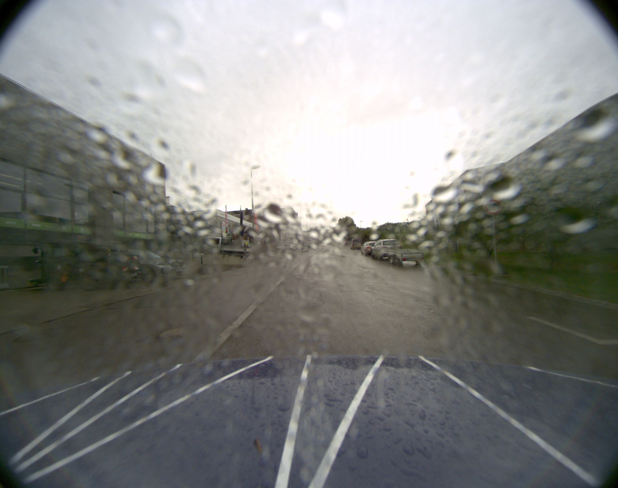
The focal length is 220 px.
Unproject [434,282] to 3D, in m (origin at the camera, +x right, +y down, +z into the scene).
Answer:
(4.85, 1.42, 8.51)

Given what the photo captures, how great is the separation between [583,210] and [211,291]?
13.8 metres

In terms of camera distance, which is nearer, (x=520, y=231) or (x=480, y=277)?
(x=520, y=231)

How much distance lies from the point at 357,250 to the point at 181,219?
85.8ft

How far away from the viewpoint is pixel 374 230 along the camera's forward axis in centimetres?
4334

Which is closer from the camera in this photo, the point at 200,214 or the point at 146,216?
the point at 146,216

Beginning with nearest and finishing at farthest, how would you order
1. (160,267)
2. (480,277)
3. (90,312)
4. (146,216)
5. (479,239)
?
(90,312), (480,277), (160,267), (479,239), (146,216)

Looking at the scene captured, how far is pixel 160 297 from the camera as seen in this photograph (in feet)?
24.5

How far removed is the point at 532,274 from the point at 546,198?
3.06 m

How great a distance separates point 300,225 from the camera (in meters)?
66.1

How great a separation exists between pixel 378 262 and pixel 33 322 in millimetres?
16532

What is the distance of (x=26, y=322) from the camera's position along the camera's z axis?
17.4 feet

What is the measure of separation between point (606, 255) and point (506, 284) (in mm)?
9319

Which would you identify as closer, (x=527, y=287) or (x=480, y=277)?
(x=527, y=287)

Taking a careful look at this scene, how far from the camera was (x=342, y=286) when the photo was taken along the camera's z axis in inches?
328

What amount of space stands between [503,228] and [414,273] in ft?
13.2

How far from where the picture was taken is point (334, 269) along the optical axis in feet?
43.7

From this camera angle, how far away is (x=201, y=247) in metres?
19.2

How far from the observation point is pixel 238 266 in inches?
683

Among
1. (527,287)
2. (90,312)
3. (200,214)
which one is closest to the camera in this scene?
(90,312)

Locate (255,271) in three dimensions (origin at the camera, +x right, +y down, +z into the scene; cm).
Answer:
(-344, 160, 1375)

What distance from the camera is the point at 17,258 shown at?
30.5 ft

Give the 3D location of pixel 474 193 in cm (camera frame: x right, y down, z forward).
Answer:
(1903, -615, 2510)
